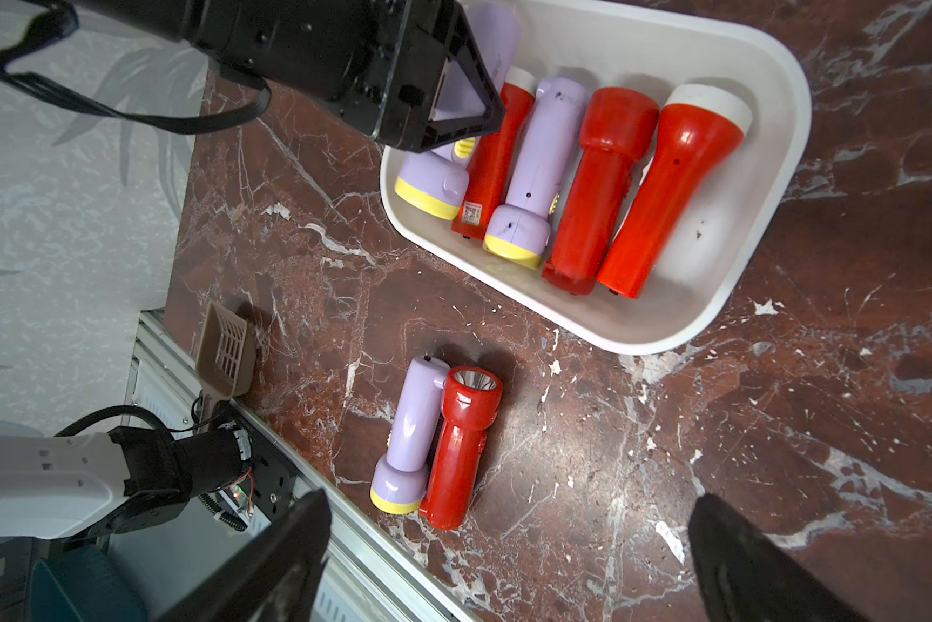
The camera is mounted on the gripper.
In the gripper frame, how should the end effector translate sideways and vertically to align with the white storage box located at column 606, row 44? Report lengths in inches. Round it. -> 2 inches to the right; 5 inches up
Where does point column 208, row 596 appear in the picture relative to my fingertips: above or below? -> Below
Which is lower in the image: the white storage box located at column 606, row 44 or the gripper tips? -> The gripper tips
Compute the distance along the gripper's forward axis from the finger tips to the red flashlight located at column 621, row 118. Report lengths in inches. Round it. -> Around 7 inches
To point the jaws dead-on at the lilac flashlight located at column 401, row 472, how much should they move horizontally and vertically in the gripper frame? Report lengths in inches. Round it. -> 4 inches to the left; 7 inches down
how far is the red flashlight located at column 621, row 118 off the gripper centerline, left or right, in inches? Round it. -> 3 inches to the right
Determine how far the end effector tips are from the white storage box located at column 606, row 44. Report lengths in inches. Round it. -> Around 10 inches
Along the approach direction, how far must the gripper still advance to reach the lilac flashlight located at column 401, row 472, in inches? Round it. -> Around 6 inches
